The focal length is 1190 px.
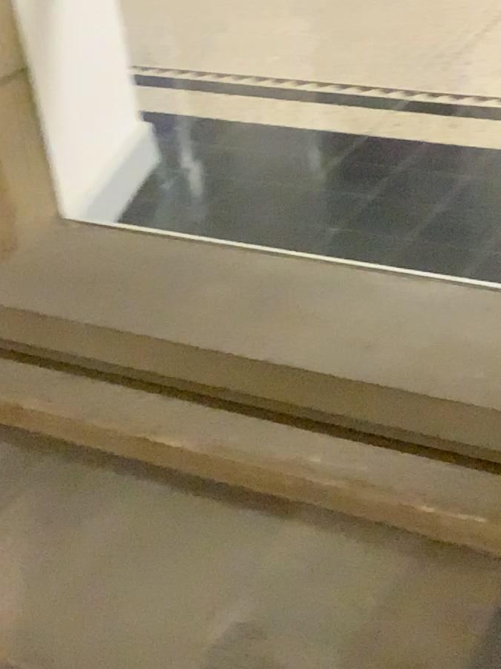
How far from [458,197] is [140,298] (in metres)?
0.96

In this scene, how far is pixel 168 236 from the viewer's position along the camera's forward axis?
280cm

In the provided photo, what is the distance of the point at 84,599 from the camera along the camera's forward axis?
1.97 metres

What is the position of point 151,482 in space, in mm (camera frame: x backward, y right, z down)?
(-2221, -184, 276)

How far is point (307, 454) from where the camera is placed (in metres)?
2.12

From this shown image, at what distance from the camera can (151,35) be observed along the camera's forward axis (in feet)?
15.2

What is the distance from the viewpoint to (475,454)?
2167 millimetres

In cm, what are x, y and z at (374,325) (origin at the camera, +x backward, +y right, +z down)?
(-235, 25, -2)

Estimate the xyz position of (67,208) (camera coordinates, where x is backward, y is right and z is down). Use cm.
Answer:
(-295, -45, -31)

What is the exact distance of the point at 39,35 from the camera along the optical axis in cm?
273

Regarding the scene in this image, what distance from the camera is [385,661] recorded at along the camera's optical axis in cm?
176

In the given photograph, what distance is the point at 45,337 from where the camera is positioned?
8.59ft

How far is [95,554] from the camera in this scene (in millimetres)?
2057
